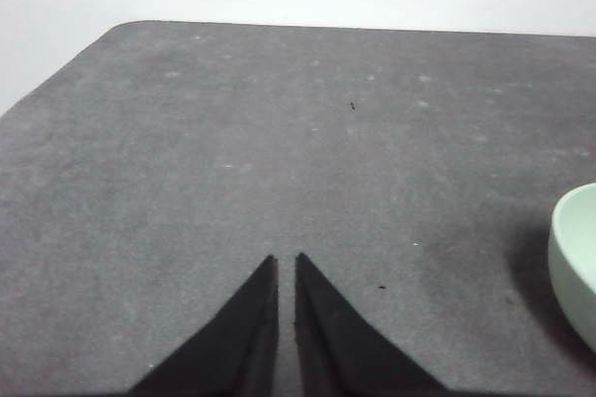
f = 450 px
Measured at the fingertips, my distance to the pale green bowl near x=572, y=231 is 21 cm.
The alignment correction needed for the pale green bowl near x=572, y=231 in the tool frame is 16 cm right and 6 cm down.
